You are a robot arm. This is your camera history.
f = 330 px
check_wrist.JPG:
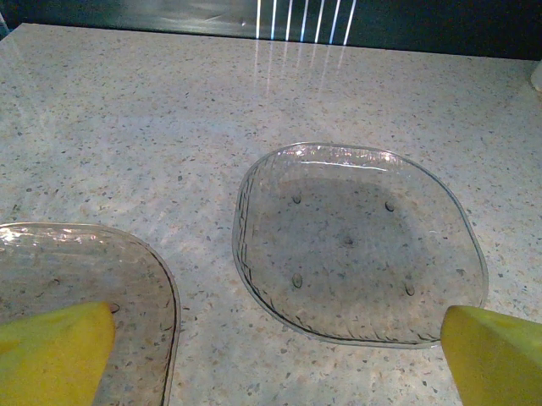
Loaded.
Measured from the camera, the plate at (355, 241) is 212 mm away.
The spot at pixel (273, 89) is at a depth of 326 mm.
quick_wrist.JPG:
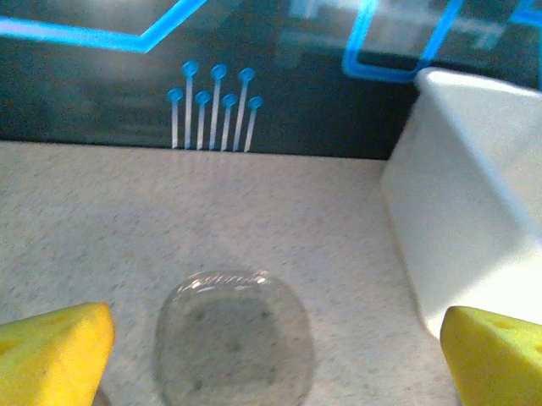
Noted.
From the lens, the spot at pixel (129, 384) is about 273 mm away.
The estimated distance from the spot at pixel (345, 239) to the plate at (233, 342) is 199 mm.
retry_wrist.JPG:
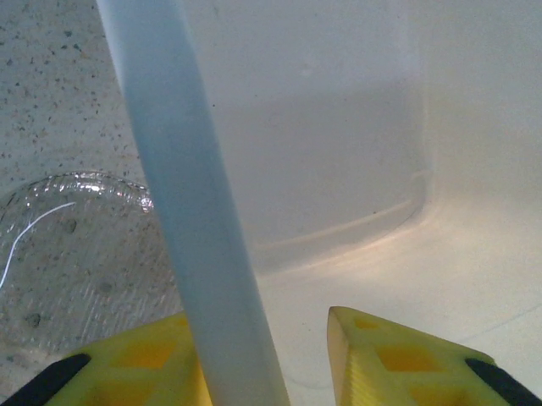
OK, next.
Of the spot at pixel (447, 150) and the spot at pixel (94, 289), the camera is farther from the spot at pixel (447, 150).
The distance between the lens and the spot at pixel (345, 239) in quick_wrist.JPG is 435 mm.
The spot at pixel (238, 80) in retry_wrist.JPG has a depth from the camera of 232 mm.
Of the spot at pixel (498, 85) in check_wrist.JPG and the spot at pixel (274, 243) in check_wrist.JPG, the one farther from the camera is the spot at pixel (498, 85) in check_wrist.JPG.
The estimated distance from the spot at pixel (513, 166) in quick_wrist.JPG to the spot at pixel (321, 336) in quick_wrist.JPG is 410 mm.
